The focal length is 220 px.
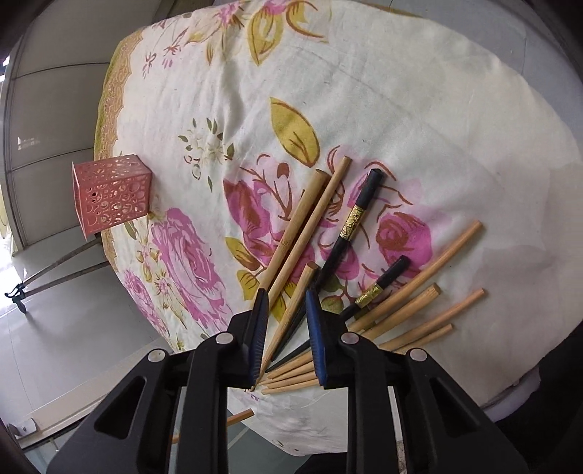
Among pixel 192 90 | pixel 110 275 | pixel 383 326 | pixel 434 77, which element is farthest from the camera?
pixel 110 275

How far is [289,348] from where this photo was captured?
0.609 ft

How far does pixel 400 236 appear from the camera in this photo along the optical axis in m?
0.107

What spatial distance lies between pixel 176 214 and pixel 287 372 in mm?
203

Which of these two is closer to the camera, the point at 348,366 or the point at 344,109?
the point at 348,366

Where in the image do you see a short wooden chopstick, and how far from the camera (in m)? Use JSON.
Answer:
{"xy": [297, 299], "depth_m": 0.158}

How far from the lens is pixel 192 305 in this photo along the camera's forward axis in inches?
10.62

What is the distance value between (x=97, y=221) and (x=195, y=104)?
7.23 inches

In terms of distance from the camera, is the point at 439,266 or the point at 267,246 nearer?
the point at 439,266

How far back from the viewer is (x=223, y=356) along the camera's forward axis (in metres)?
0.070

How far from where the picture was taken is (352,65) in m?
0.088

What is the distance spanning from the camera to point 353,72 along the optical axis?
8.9cm

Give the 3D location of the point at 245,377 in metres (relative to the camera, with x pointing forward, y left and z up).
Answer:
(0.064, 0.014, -0.045)

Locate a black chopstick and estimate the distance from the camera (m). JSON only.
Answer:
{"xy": [350, 230], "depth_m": 0.120}

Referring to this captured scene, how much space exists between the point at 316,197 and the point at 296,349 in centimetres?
12.9

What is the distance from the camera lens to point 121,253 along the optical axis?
1.309 ft

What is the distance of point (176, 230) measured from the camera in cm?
23.4

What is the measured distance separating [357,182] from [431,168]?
4.0 cm

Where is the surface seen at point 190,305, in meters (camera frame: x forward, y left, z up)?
(0.274, 0.130, -0.086)
